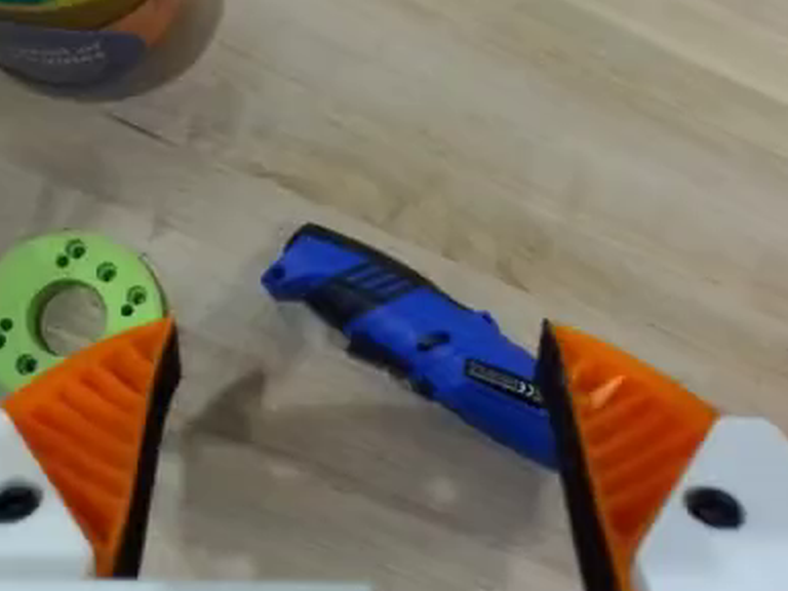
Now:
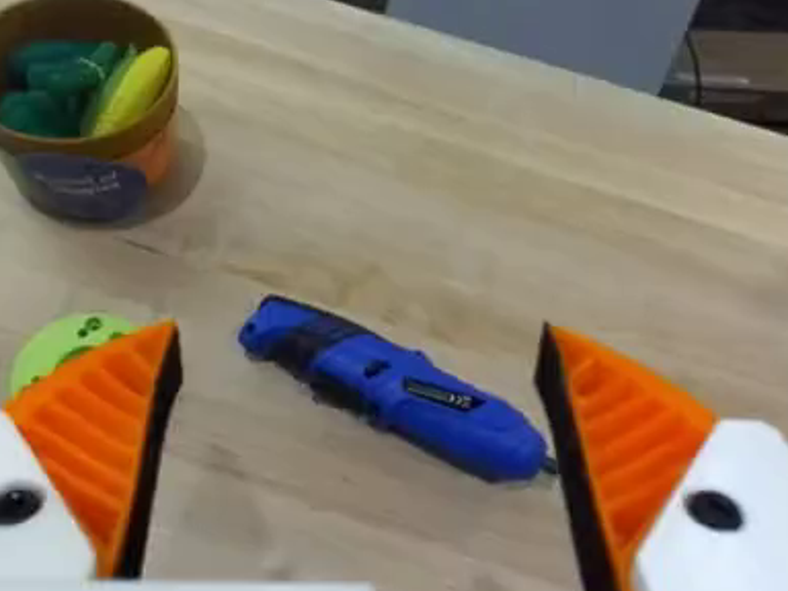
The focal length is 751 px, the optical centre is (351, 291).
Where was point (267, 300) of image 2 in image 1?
[301, 233]
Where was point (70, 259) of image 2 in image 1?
[44, 144]
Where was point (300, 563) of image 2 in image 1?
[321, 551]
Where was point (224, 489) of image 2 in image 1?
[236, 461]
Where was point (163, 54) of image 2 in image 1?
out of view
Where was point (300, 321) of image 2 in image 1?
[341, 268]
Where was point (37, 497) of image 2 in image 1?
on the gripper
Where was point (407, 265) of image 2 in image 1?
[478, 178]
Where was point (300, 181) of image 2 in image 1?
[349, 44]
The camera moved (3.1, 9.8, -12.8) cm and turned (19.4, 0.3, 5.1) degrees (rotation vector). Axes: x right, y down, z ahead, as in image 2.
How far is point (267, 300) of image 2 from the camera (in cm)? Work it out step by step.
In image 1: (301, 233)
Lens distortion: small
Corrected for the turn = (301, 233) rotated by (-19.4, -0.3, -5.1) degrees = (302, 497)
Disparity in y = 497 − 300 = 197 px
Pixels from centre = 497 − 291 = 206 px
Depth = (focal length × move down − pixels from centre × move ahead) ÷ disparity = (751 × 9.8 − 206 × (-12.8)) ÷ 197 = (7359.8 − (-2636.8)) ÷ 197 = 9996.6 ÷ 197 = 50.7 cm
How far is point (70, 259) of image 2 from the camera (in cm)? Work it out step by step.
In image 1: (44, 144)
Lens distortion: small
Corrected for the turn = (44, 144) rotated by (-19.4, -0.3, -5.1) degrees = (40, 429)
Disparity in y = 429 − 259 = 170 px
Pixels from centre = 429 − 291 = 138 px
Depth = (focal length × move down − pixels from centre × move ahead) ÷ disparity = (751 × 9.8 − 138 × (-12.8)) ÷ 170 = (7359.8 − (-1766.4)) ÷ 170 = 9126.2 ÷ 170 = 53.7 cm
